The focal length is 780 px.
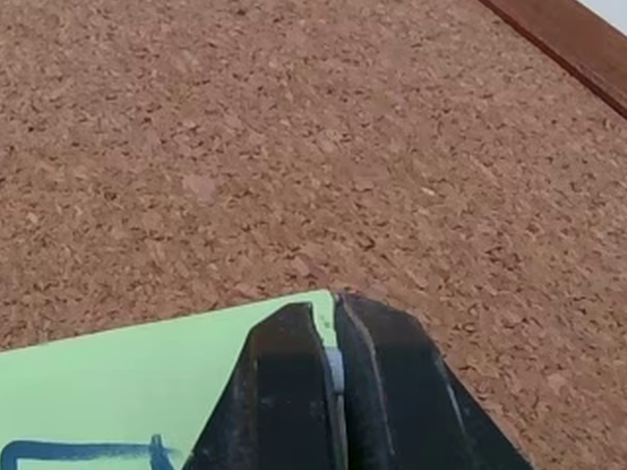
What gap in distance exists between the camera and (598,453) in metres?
0.11

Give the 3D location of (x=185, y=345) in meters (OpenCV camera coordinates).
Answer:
(-0.019, 0.016, 0.112)

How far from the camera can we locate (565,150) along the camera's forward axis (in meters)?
0.15

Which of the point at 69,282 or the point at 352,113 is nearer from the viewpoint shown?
the point at 69,282

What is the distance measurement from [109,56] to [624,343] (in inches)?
4.32

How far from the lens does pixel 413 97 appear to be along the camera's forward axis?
156 mm

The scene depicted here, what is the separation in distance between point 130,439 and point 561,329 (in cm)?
6.6

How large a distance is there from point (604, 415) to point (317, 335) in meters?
0.05

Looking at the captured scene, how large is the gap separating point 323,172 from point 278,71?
0.098 ft

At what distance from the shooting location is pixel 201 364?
110 millimetres

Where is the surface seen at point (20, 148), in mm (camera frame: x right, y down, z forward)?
(-53, -16, 137)

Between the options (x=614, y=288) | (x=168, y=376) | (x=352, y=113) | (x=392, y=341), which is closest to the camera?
(x=392, y=341)

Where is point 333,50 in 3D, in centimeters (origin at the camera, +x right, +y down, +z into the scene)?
(0.4, -3.9, 16.5)

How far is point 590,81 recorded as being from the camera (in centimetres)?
16.2

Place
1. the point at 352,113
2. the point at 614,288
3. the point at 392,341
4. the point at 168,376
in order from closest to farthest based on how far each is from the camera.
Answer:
the point at 392,341 → the point at 168,376 → the point at 614,288 → the point at 352,113

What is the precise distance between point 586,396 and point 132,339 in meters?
0.07

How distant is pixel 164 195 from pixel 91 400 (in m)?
0.04

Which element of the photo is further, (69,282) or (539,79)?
(539,79)

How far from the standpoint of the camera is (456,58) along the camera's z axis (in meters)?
0.17

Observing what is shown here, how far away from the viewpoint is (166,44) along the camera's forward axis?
6.35 inches

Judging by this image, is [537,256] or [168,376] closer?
[168,376]

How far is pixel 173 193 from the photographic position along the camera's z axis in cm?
13.3

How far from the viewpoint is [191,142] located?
14.2 centimetres
